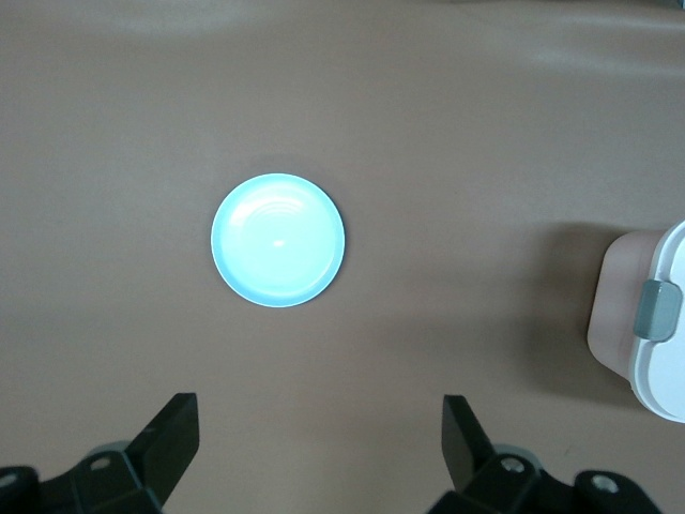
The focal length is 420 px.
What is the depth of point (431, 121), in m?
0.581
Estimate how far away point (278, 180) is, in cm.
57.5
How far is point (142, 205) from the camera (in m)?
0.590
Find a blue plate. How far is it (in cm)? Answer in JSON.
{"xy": [276, 229], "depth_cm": 58.6}
